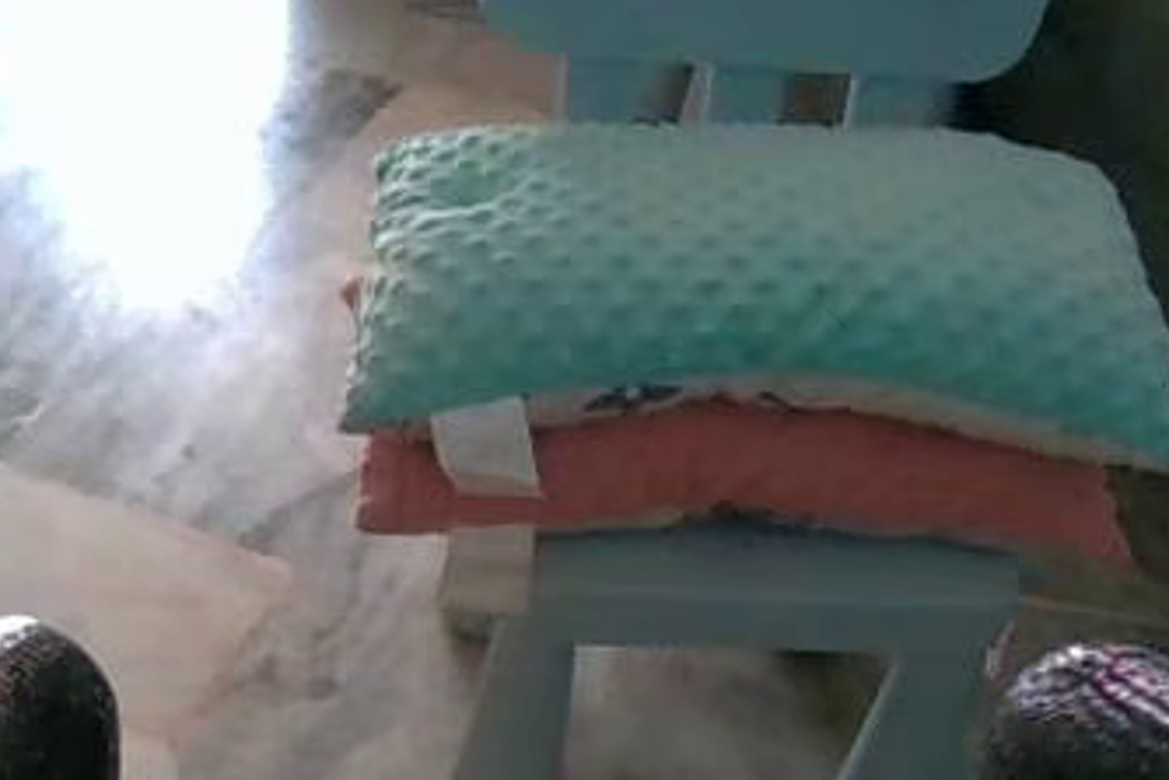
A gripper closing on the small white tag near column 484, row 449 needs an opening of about 0.047 m.
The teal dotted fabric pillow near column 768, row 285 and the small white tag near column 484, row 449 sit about 0.166 m from each other.
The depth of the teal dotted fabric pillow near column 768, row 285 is 0.718 m.
